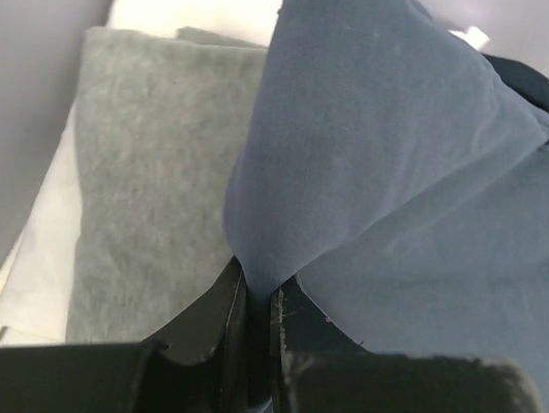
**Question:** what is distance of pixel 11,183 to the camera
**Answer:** ~0.207 m.

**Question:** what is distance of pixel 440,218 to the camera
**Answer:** ~0.180 m.

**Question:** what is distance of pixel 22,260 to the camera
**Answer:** ~0.227 m.

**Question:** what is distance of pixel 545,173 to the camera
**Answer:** ~0.198 m.

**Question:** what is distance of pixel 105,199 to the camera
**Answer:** ~0.198 m.

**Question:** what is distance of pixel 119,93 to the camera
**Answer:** ~0.199 m.

